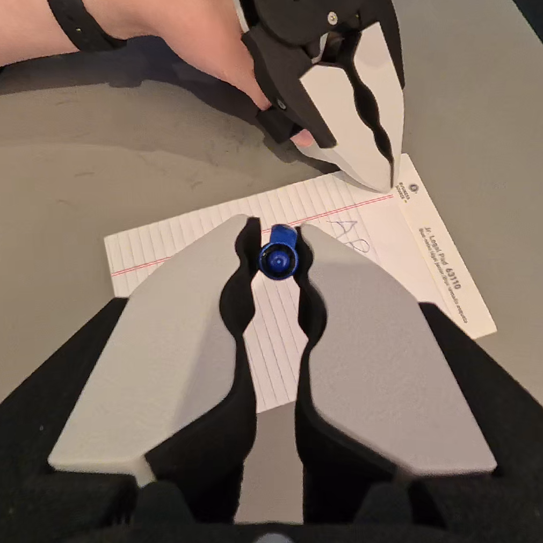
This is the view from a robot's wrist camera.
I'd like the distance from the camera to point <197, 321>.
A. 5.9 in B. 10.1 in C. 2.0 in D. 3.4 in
D
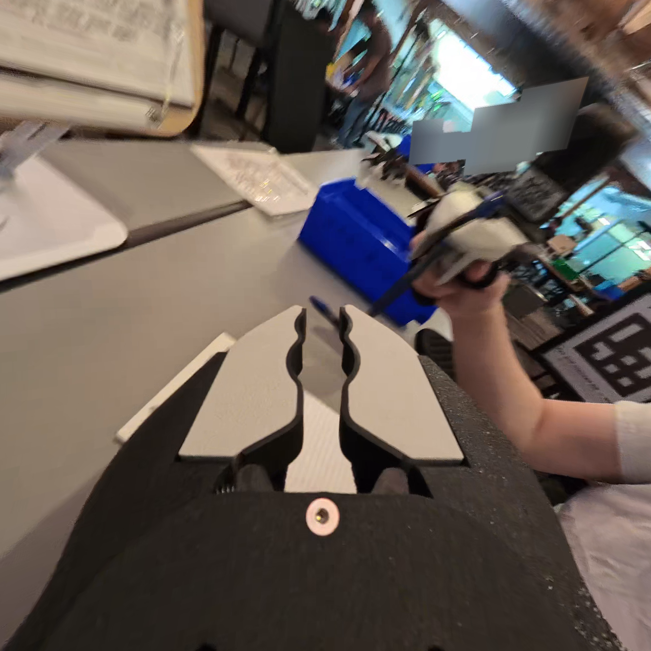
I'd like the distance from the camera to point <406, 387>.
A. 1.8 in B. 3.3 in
B
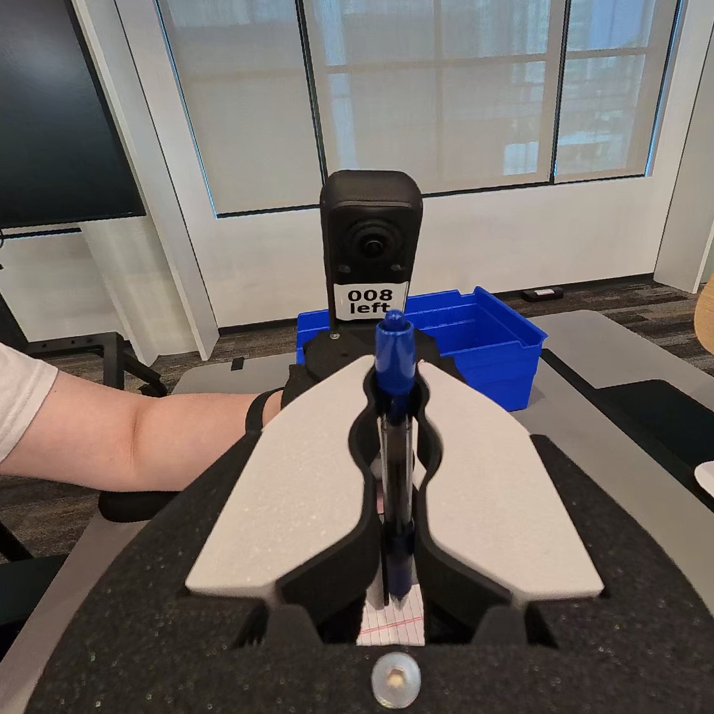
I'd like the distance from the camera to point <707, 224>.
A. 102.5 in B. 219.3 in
A
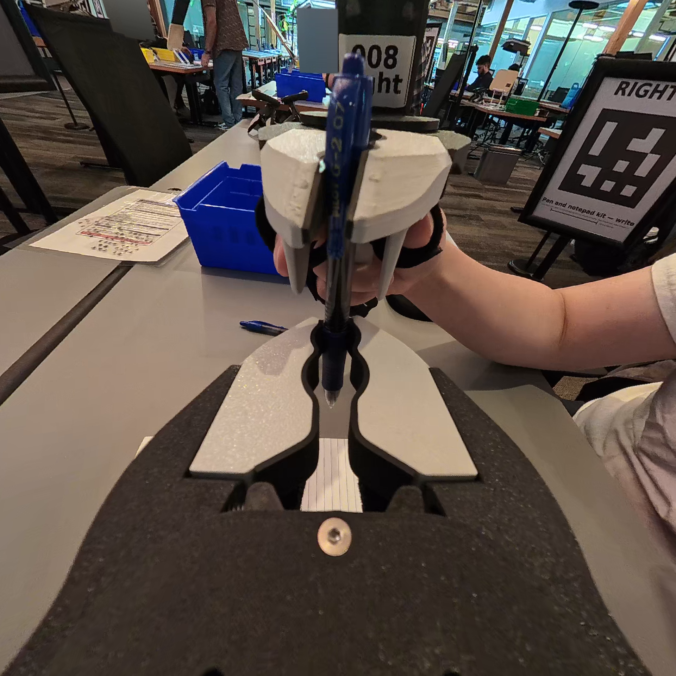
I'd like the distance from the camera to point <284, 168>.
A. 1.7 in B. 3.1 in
B
